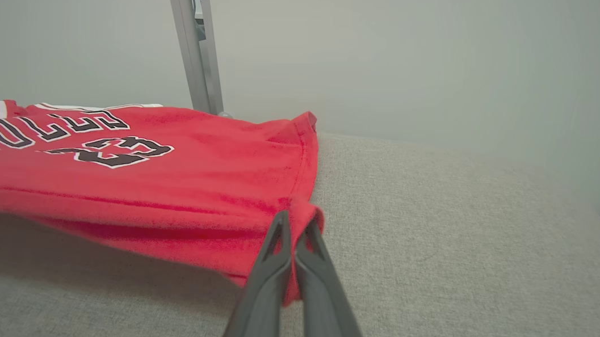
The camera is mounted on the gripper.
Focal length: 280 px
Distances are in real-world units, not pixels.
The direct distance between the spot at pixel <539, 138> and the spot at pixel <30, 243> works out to 31.0 in.
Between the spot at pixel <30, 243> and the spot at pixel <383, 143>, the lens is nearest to the spot at pixel <30, 243>.
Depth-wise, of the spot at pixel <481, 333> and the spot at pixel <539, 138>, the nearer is the spot at pixel <481, 333>.
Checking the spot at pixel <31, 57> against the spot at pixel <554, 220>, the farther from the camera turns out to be the spot at pixel <31, 57>.
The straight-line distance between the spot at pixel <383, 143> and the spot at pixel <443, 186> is 4.1 in.
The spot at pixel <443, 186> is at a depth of 10.9 in.
